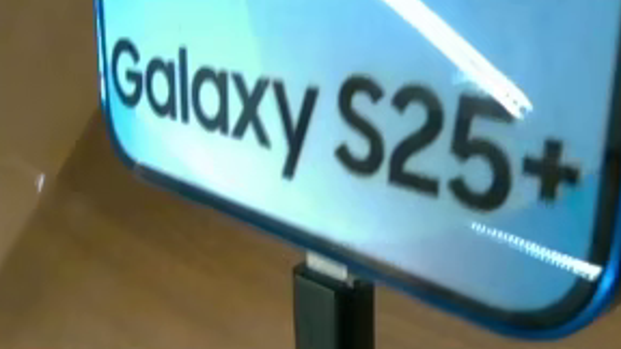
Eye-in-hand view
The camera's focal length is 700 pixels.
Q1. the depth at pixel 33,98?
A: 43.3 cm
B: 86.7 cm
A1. B

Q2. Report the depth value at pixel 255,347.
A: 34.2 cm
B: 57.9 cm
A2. B

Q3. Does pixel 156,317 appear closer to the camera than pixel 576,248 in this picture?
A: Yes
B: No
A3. B

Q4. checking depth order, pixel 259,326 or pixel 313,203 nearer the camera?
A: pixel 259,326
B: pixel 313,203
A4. B

